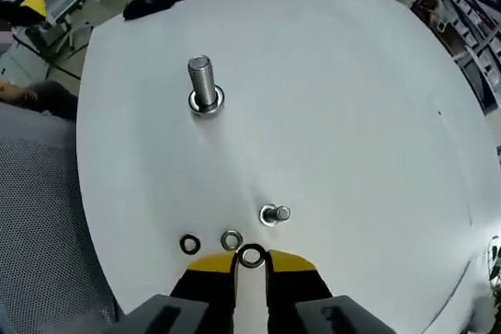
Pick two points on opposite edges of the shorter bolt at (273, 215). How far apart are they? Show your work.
Actual span ≈ 2.8 cm
Endpoints: (259, 215), (290, 215)
Span in the image = 290 - 259 = 31 px
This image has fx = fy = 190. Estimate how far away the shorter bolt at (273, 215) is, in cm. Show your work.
Depth = focal length · actual span / span in the image = 190 · 2.8 / 31 = 17.2 cm
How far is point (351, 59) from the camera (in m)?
0.234
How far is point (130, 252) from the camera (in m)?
0.156
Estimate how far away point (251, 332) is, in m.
0.141
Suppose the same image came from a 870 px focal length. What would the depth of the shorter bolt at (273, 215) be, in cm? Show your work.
Depth = focal length · actual span / span in the image = 870 · 2.8 / 31 = 78.6 cm
